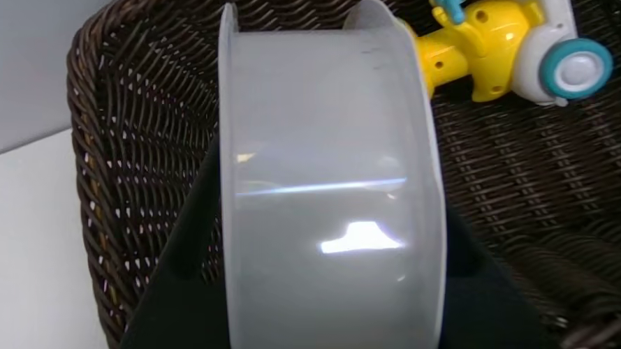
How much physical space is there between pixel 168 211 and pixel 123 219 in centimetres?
3.1

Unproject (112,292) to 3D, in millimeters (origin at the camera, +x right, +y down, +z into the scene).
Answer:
(-84, 50, 185)

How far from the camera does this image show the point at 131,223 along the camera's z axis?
7.89 inches

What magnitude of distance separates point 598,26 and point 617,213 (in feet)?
0.33

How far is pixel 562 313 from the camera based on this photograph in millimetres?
164

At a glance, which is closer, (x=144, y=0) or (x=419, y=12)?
(x=144, y=0)

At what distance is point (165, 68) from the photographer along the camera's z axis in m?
0.24

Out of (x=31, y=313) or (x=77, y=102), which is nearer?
(x=77, y=102)

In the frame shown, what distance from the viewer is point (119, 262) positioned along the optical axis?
0.19 metres

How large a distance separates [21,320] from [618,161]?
0.39 metres

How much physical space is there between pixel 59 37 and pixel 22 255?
181mm

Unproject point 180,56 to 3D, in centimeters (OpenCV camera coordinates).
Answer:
(-7.3, -6.6, 24.4)

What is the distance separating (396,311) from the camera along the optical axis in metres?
0.08

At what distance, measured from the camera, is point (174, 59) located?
0.24 metres

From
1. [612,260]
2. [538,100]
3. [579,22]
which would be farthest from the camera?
[579,22]

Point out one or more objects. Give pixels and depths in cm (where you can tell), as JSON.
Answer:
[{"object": "yellow duck toy", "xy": [494, 35], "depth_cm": 20.8}, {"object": "white round container", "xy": [327, 202]}]

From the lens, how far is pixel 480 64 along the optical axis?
8.55 inches

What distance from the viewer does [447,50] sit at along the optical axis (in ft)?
0.72
